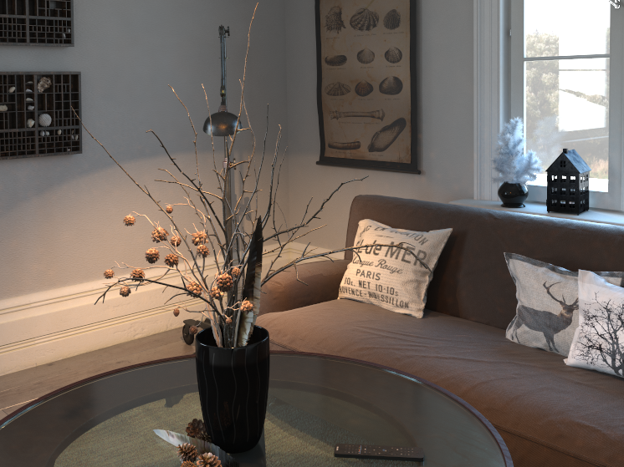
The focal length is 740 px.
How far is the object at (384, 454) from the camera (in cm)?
173.6
